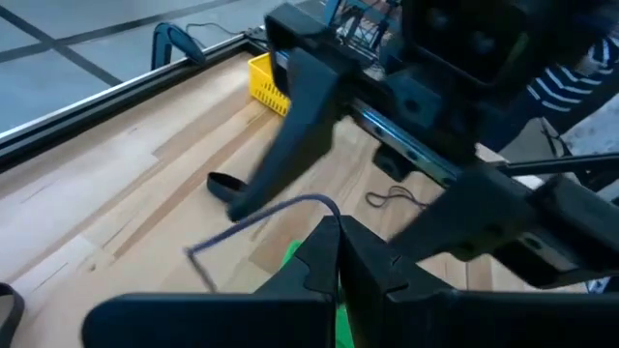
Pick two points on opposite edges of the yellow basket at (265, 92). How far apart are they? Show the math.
Physical span ~ 9.0 cm
Edge pixels: (252, 58), (276, 112)
Apparent span = sqrt((276 - 252)**2 + (112 - 58)**2) = 59 px
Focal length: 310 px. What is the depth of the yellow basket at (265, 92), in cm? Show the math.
Depth = focal length * physical span / apparent span = 310 * 9.0 / 59 = 47.3 cm
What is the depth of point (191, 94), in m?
0.46
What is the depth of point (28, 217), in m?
0.27
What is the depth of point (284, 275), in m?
0.07
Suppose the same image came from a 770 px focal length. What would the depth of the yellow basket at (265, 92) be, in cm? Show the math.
Depth = focal length * physical span / apparent span = 770 * 9.0 / 59 = 117.5 cm
